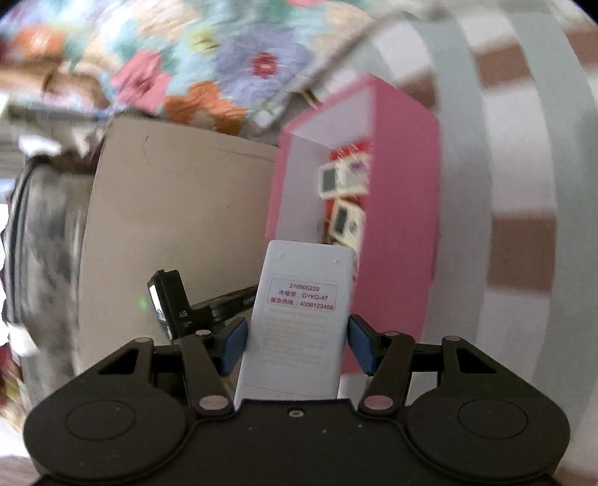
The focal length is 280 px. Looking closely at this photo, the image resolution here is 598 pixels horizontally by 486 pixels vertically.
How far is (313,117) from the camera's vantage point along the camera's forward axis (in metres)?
0.335

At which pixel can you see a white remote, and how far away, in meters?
(299, 322), 0.131 meters

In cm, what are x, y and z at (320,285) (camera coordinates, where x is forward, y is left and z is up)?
(13.8, -1.3, -1.3)

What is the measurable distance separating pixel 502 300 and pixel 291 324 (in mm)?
200

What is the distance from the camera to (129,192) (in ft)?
1.208

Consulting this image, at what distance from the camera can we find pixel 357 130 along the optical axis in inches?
13.68

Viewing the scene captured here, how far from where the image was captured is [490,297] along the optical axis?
210 millimetres

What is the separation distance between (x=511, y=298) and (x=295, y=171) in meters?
0.335

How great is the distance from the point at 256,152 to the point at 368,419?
1.560 ft

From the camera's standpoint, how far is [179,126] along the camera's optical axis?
397 millimetres

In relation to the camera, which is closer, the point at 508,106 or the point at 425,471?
the point at 425,471

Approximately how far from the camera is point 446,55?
0.770 ft

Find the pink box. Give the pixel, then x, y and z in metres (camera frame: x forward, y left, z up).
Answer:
(407, 187), at (0.237, -0.104, 0.067)

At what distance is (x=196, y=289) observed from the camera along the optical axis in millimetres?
433

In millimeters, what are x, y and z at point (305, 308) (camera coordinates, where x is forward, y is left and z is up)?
(133, -5, -24)

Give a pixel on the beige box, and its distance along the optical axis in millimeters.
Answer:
(179,209), 410 millimeters

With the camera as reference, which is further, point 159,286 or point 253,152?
point 253,152

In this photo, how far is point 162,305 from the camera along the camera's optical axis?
0.943ft

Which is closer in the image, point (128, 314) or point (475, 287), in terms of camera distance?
point (475, 287)

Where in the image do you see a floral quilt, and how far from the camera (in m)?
[224, 56], 0.338 m

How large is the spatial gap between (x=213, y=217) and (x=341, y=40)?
341 mm
